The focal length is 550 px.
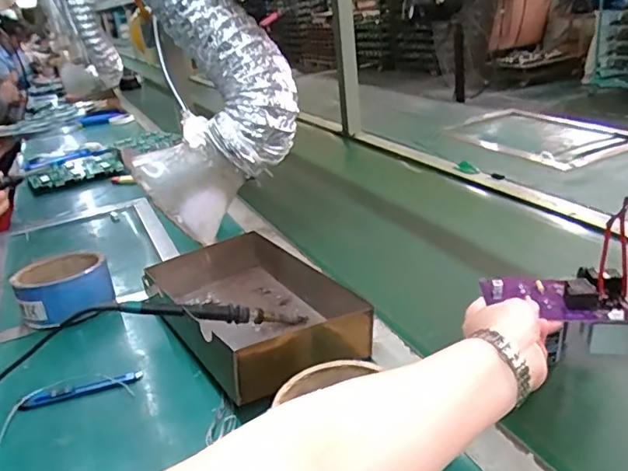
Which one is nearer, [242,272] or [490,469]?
[490,469]

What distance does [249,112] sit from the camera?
832 millimetres

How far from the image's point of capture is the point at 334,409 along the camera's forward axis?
0.33 metres

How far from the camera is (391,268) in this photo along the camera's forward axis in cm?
115.7

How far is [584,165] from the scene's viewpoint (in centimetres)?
111.0

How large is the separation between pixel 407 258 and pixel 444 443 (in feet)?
2.67

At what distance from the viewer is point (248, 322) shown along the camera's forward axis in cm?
64.5

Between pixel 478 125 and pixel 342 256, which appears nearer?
pixel 342 256

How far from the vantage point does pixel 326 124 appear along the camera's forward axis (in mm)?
1767

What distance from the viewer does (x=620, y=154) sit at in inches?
44.14

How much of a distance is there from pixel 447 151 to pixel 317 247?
0.44m

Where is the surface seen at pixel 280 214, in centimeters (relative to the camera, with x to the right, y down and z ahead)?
(-7.1, -4.3, 115.3)

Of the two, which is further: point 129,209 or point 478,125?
point 478,125

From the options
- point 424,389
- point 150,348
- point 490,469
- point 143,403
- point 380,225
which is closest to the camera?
point 424,389

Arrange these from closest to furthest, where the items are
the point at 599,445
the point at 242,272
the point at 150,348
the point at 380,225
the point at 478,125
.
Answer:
the point at 599,445
the point at 150,348
the point at 242,272
the point at 380,225
the point at 478,125

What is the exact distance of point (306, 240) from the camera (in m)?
1.16

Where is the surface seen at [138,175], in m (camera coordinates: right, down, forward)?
(-0.263, -0.091, 0.822)

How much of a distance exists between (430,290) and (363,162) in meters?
0.48

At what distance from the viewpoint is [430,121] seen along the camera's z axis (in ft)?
6.27

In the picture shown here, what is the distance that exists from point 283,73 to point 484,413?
0.62m

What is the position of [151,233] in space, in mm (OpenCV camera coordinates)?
(-337, -4, 1139)

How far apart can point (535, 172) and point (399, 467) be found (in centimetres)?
92.6

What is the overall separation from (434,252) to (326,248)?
22.4 cm
